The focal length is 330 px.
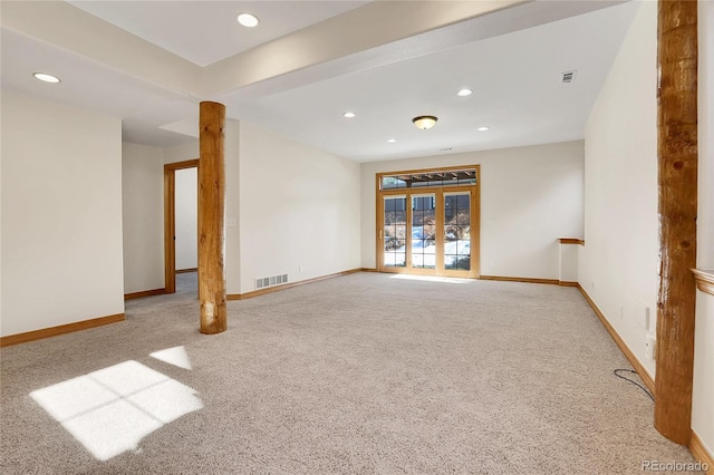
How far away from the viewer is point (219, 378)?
239 cm

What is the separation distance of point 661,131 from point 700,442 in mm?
1492

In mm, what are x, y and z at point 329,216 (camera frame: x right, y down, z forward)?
(-603, -456, 7219)

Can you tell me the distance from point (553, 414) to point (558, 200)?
553cm

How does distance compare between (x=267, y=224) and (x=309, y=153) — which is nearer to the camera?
(x=267, y=224)

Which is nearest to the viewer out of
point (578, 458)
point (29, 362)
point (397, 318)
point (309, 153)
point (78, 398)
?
point (578, 458)

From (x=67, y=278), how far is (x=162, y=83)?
238 cm

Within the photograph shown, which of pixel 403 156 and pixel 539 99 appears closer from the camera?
pixel 539 99

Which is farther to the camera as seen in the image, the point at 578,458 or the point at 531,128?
the point at 531,128

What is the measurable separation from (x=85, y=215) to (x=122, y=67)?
1.88 m

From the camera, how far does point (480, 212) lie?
708cm

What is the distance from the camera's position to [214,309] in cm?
342

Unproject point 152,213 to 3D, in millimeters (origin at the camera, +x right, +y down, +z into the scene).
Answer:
(-3493, -409, 5578)

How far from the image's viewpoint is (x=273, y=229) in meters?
5.69

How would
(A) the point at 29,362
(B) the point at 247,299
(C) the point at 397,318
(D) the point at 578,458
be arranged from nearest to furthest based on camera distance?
(D) the point at 578,458 < (A) the point at 29,362 < (C) the point at 397,318 < (B) the point at 247,299

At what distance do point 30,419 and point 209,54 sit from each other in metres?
3.12

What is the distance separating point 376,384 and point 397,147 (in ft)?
17.6

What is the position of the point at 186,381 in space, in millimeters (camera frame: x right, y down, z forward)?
(-1214, 1031, 2334)

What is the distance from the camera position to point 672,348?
1.62 metres

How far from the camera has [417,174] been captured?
7754 mm

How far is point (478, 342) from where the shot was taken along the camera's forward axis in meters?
3.09

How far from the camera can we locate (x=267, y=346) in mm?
3051

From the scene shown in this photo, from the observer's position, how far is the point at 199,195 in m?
3.46
